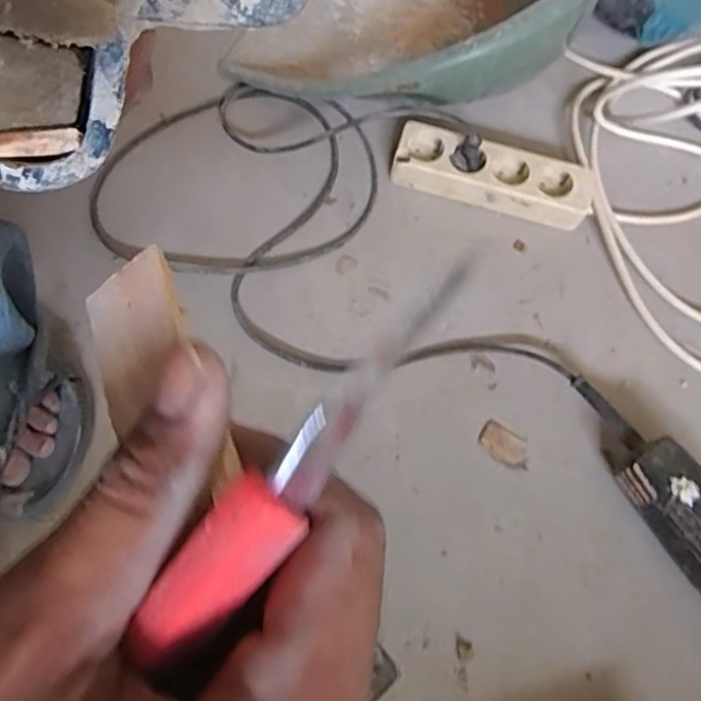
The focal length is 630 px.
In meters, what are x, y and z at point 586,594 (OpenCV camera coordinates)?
(0.180, 0.185, 0.514)

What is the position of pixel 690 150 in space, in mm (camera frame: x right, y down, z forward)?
(386, -231, 725)

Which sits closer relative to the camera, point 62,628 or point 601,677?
point 62,628

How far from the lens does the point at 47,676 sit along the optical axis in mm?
100

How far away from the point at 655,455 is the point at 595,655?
155 mm

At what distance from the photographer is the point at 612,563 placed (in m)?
0.522

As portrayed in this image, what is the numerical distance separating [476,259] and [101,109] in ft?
1.632

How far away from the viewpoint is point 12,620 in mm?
103

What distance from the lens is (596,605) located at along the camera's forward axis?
0.511 meters

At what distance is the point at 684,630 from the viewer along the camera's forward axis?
50.6cm

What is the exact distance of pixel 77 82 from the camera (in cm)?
17.4

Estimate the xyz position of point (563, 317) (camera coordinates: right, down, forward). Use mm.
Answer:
(202, -33, 616)

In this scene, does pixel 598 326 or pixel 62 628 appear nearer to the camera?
pixel 62 628

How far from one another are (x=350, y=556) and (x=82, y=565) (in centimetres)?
4.6

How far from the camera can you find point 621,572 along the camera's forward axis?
51.9 cm

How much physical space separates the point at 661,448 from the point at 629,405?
0.078m

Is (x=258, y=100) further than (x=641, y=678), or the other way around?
(x=258, y=100)

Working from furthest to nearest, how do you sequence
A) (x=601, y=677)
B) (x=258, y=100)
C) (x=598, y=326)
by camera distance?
(x=258, y=100)
(x=598, y=326)
(x=601, y=677)

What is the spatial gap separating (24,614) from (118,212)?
1.873 ft

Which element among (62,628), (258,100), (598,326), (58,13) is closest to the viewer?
(62,628)

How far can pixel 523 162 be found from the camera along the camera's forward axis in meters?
0.643

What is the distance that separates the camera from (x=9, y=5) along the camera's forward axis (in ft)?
0.484

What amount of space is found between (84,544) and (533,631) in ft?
1.540
